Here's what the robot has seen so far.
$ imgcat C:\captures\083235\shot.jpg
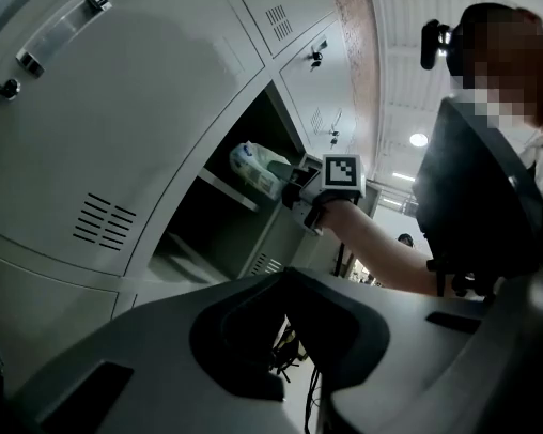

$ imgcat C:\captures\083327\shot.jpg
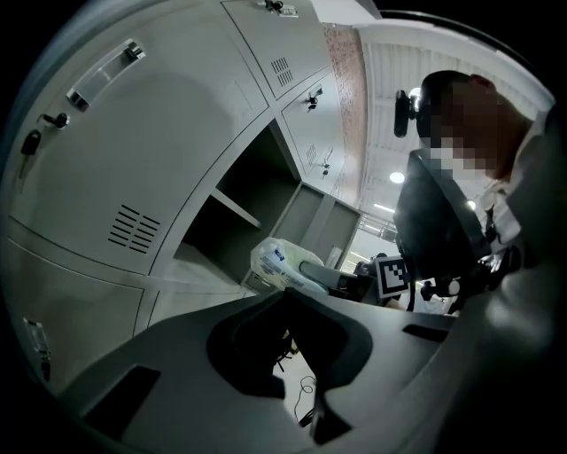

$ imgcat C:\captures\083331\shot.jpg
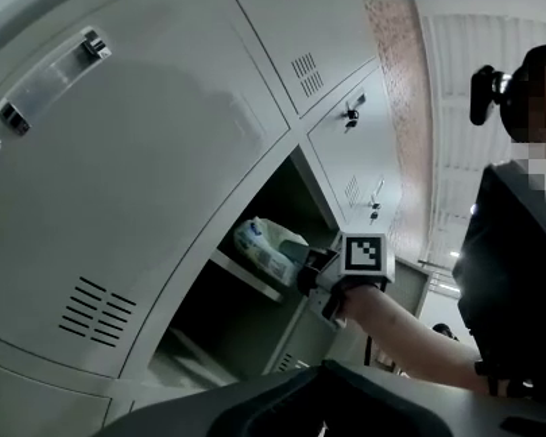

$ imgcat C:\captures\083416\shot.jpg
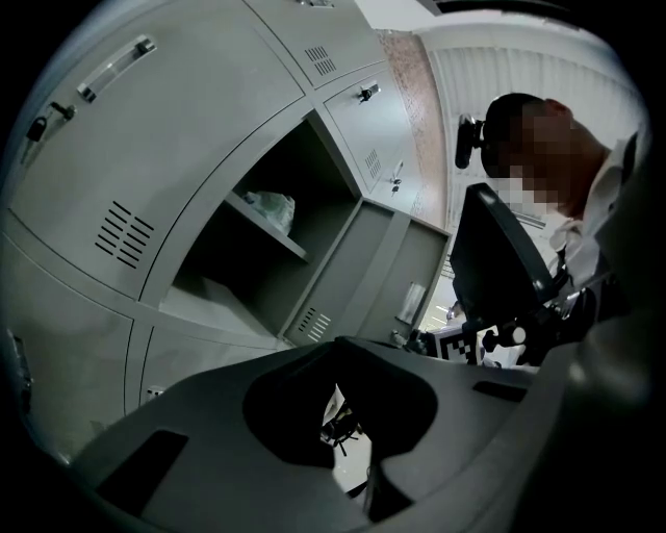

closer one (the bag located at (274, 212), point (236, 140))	point (236, 140)
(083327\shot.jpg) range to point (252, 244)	44.9 centimetres
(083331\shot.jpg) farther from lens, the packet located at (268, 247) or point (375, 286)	the packet located at (268, 247)
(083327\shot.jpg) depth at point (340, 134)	61.0 centimetres
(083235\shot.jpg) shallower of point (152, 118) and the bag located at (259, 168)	point (152, 118)
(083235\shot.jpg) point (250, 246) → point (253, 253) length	2.2 centimetres
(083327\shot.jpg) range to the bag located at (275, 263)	21.3 centimetres
